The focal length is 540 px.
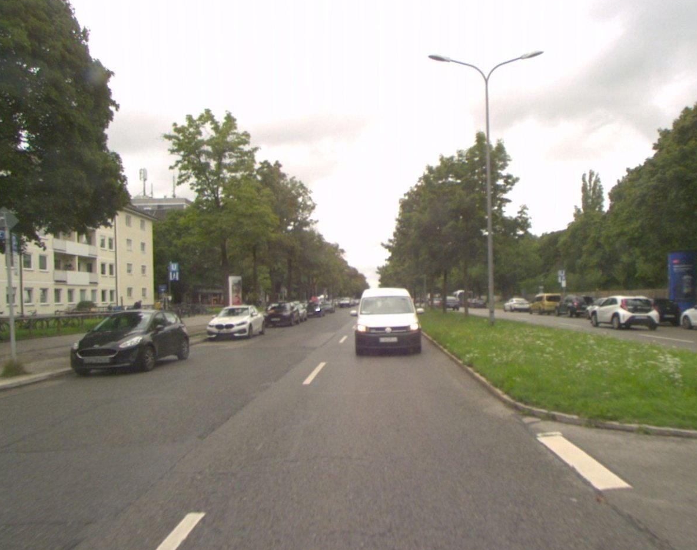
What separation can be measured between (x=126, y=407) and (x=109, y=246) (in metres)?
56.5

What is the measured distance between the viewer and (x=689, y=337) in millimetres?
18431

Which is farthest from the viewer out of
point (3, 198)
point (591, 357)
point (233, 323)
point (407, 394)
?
point (233, 323)

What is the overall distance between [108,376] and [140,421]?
5809mm

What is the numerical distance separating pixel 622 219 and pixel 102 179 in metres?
36.4

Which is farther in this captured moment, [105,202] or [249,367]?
[105,202]

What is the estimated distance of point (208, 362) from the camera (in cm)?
1497

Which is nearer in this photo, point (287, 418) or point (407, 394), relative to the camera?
point (287, 418)

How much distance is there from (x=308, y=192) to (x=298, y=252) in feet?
20.2

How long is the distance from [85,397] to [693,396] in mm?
9942

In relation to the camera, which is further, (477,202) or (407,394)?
(477,202)

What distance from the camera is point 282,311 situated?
32475 millimetres

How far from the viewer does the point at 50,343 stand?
20392 millimetres

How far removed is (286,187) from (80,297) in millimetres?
25247

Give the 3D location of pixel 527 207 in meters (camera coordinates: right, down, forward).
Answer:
(7.96, -2.95, 23.64)

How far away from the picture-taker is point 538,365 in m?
9.09

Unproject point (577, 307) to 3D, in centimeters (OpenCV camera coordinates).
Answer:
(1646, 236, 3764)

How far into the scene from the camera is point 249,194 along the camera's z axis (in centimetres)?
2882

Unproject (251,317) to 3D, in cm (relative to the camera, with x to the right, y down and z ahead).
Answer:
(-418, 192, 2348)

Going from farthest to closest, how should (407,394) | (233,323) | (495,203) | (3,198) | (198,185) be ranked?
(198,185) → (495,203) → (233,323) → (3,198) → (407,394)

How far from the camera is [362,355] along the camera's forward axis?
45.6ft

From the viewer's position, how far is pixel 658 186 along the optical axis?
24.0 metres

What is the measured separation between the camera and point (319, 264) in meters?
51.9
